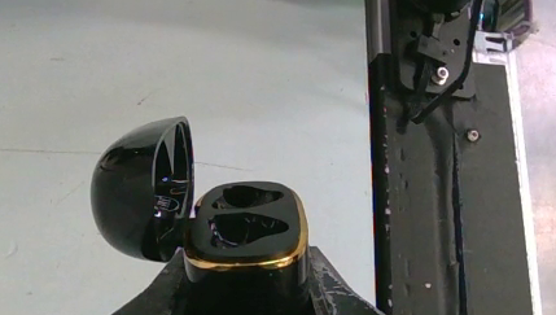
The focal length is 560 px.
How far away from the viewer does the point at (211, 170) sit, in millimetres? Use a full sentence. The point at (211, 170) lies at roughly 390 millimetres from the camera.
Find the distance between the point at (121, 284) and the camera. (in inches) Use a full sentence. In camera coordinates, the point at (121, 284) has a depth of 13.7 inches.
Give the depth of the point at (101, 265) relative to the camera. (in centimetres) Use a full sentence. The point at (101, 265) sits 34.9 centimetres from the camera.
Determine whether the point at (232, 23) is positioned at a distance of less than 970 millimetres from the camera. yes
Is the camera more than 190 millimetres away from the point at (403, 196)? yes
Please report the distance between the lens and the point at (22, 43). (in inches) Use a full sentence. The point at (22, 43) has a depth from the camera of 14.9 inches.
